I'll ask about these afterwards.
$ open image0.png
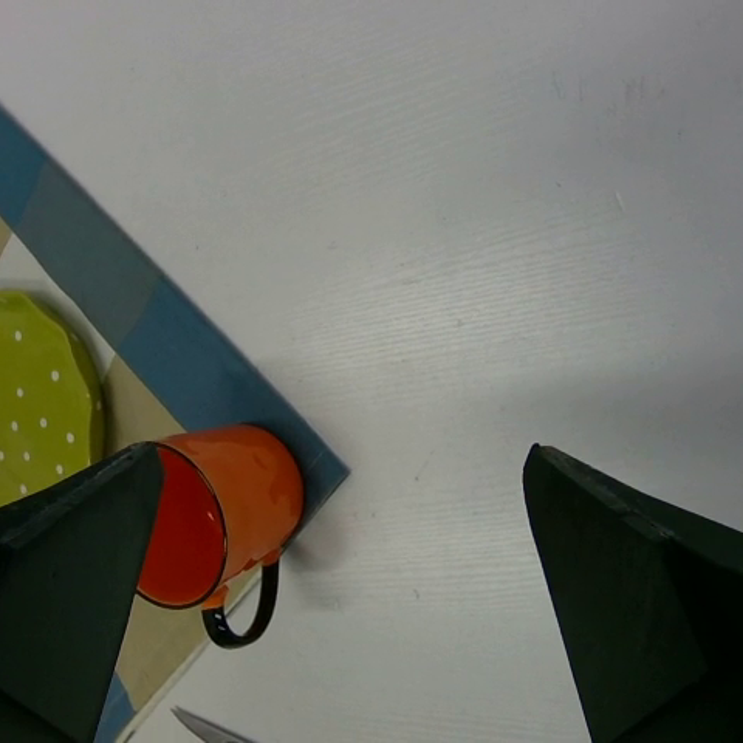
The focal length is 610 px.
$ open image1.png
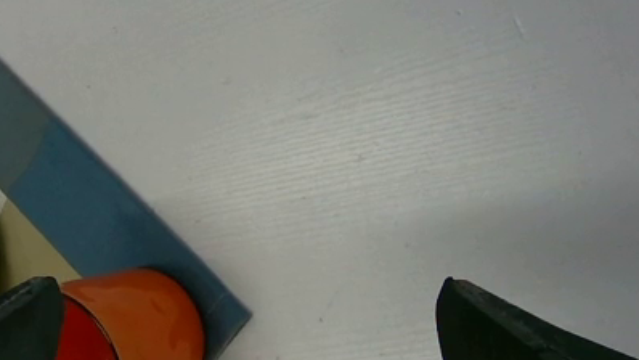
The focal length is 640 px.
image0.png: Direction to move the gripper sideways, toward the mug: left.
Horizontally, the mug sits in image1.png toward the left.
